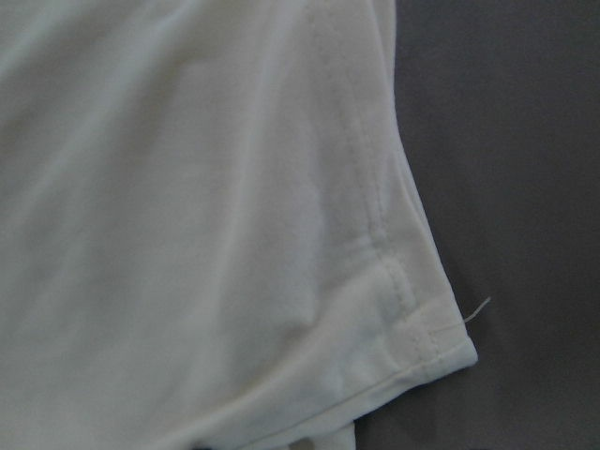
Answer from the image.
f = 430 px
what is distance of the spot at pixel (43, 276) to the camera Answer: The range from the camera to the spot at pixel (43, 276) is 5.8 inches.
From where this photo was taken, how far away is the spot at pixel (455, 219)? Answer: The estimated depth of the spot at pixel (455, 219) from the camera is 6.1 inches.
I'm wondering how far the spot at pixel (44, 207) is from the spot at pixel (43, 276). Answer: A straight line from the spot at pixel (43, 276) to the spot at pixel (44, 207) would be 0.9 inches long.
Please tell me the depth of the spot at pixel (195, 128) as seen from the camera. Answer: Seen from the camera, the spot at pixel (195, 128) lies at a depth of 5.7 inches.
